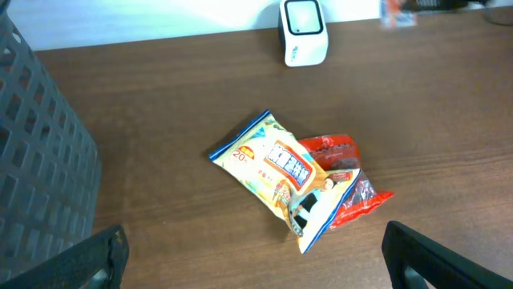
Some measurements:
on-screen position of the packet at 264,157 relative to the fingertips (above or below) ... above
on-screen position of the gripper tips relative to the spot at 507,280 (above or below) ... above
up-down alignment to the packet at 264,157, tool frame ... 12.3 cm down
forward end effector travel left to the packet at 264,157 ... 28.4 cm
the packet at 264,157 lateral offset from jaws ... 1.2 cm to the right
